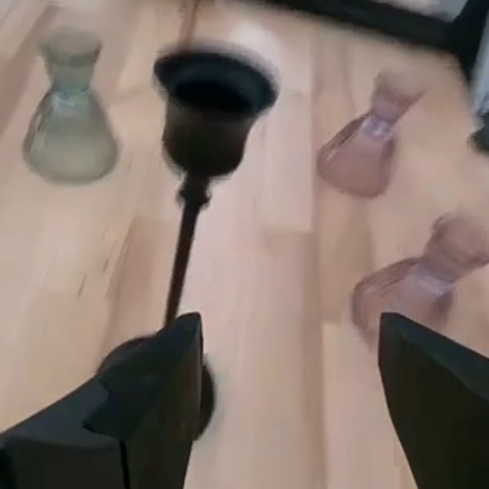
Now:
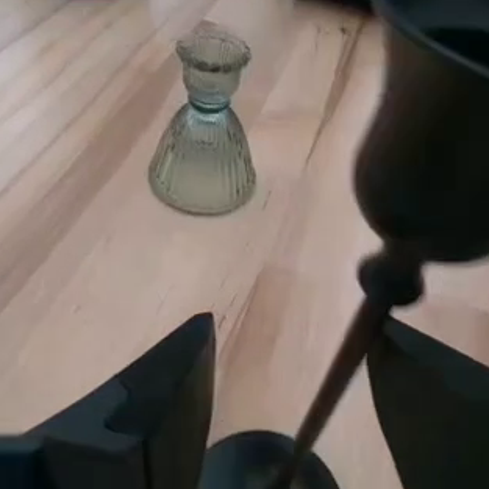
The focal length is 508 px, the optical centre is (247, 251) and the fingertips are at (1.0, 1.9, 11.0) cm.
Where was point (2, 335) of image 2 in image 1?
out of view
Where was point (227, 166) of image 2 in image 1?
[92, 140]
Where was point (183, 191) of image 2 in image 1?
[57, 165]
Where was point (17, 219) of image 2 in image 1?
out of view
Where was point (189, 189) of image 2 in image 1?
[62, 163]
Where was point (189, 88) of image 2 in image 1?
[52, 79]
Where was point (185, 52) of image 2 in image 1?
[45, 51]
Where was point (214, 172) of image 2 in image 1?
[82, 146]
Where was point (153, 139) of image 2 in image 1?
[23, 123]
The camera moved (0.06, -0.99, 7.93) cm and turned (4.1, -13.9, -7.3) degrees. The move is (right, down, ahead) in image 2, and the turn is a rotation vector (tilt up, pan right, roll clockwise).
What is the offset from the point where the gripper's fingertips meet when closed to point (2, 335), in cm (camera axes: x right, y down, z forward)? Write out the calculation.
Match in image 1: out of view, so can't triangulate
Depth ≈ 24.1 cm
Right of the camera = (x - centre x) * depth / focal length = (2 - 247) * 24.1 / 508 = -11.6 cm
Down from the camera = (y - centre y) * depth / focal length = (335 - 251) * 24.1 / 508 = 4.0 cm
From the fingertips = (right, down, depth) - fingertips = (-11.6, 4.0, 24.1) - (1.0, 1.9, 11.0) = (-12.6, 2.1, 13.1) cm
Between the fingers? no
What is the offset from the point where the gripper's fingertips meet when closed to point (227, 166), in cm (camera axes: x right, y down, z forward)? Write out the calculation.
Match in image 1: (92, 140)
Lens distortion: small
Corrected for the turn = (92, 140) rotated by (-4.1, 13.9, 7.3) degrees = (233, 171)
Disparity in x = 233 - 227 = 6 px, too small to triangulate
Depth ≈ 30.5 cm
Right of the camera = (x - centre x) * depth / focal length = (227 - 247) * 30.5 / 508 = -1.2 cm
Down from the camera = (y - centre y) * depth / focal length = (166 - 251) * 30.5 / 508 = -5.1 cm
From the fingertips = (right, down, depth) - fingertips = (-1.2, -5.1, 30.5) - (1.0, 1.9, 11.0) = (-2.2, -7.0, 19.5) cm
Between the fingers? no
